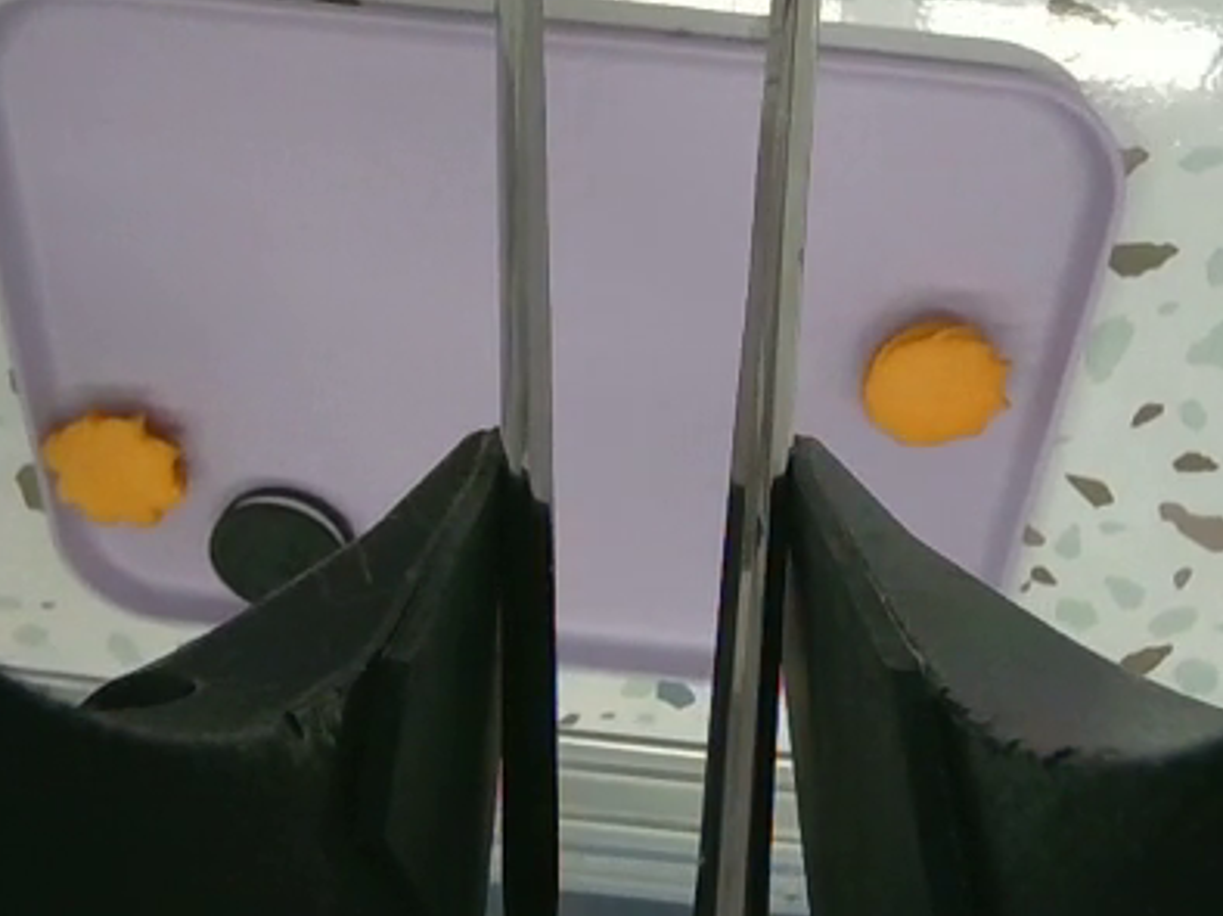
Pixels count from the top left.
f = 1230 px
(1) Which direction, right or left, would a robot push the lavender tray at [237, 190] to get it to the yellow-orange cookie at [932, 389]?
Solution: right
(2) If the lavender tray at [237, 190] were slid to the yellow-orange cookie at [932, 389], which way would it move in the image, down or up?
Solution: down
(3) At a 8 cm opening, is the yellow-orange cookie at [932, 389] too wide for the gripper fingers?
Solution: no
